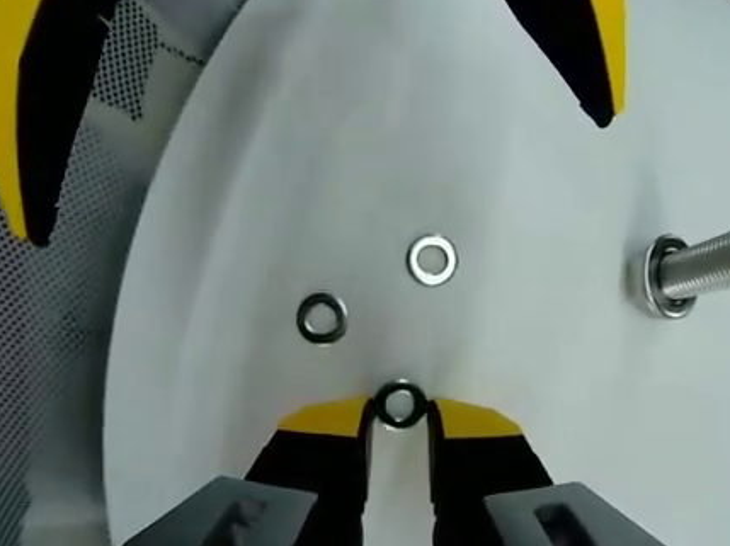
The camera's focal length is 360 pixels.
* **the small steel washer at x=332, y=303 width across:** 1.9 centimetres
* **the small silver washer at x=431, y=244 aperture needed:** 1.8 centimetres
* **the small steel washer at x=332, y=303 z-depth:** 12.9 centimetres
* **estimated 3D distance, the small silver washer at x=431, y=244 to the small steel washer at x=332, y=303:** 4.3 centimetres
